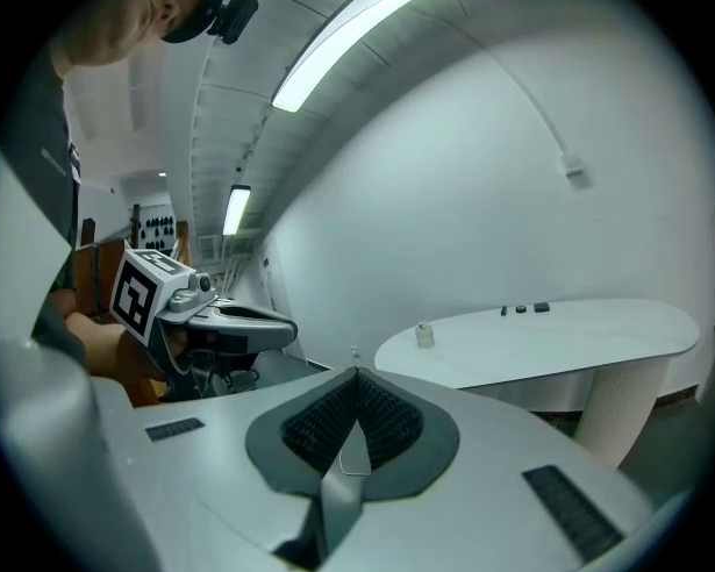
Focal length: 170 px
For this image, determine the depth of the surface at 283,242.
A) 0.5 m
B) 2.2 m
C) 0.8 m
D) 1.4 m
B)
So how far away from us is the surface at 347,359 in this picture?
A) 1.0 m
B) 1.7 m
B)
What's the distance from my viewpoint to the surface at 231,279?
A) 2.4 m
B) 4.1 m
B)
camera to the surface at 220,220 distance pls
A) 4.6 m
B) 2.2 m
B)
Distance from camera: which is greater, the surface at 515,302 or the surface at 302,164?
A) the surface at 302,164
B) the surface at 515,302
A)
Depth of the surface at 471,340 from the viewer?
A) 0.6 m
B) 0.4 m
A)
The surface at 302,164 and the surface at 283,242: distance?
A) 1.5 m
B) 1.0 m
B)
